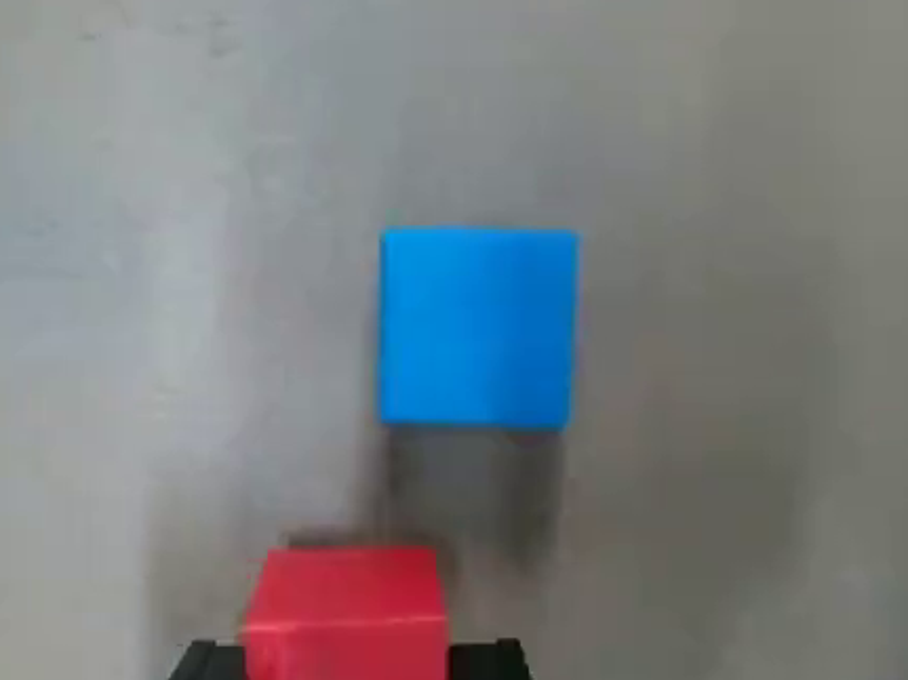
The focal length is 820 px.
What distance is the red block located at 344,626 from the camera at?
13 cm
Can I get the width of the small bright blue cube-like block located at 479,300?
3 cm
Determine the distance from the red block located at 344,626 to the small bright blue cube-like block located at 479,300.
6 cm
